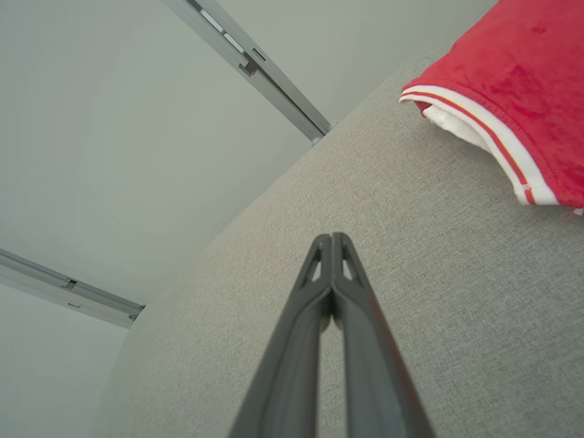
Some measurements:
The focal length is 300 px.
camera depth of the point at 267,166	900 millimeters
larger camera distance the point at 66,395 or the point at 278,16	The point at 66,395
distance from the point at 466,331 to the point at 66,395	1136 millimeters
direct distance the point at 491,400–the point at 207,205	914 millimeters
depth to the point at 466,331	175 millimeters
